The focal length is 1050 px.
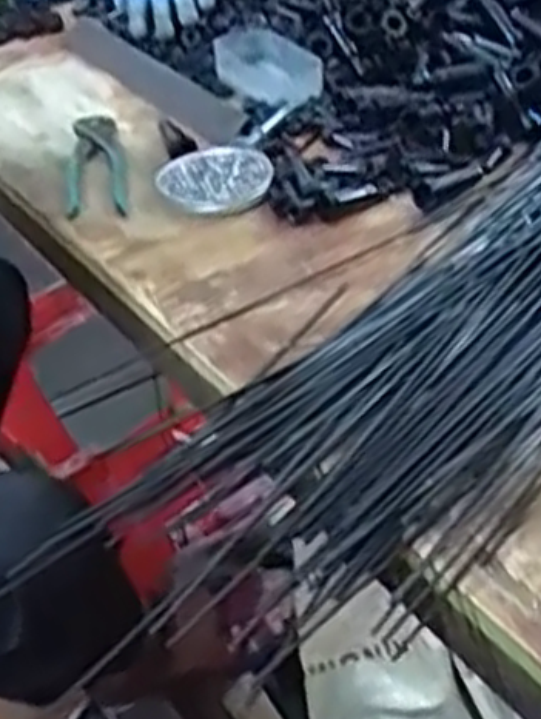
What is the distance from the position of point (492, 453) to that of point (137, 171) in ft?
1.381

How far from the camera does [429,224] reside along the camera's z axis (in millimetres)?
764

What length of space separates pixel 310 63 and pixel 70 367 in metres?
0.707

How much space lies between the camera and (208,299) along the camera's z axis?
2.311ft

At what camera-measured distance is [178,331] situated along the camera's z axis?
677mm

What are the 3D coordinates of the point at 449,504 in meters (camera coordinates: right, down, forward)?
(0.091, 0.074, 0.532)

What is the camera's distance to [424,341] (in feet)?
2.016

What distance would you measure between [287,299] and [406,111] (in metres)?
0.248

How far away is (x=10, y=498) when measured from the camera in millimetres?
694

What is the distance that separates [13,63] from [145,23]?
14.0 cm

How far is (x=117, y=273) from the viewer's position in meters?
0.736

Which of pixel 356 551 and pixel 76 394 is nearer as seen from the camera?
pixel 356 551

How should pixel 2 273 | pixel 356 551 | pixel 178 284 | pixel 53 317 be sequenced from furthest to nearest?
pixel 53 317 > pixel 2 273 > pixel 178 284 > pixel 356 551

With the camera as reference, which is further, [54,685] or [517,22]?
[517,22]

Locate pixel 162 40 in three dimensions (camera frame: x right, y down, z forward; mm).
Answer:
(-103, -306, 1013)

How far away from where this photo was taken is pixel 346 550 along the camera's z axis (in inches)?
20.25

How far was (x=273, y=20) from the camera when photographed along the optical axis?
101.9cm

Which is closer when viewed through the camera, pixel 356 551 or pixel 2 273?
pixel 356 551

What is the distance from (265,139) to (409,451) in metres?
0.383

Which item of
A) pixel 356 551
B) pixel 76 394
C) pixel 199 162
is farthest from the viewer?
pixel 76 394

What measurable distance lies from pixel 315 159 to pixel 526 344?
282mm

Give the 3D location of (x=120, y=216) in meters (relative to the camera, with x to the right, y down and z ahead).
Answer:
(-0.114, -0.109, 0.808)

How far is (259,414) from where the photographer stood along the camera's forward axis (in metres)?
0.592
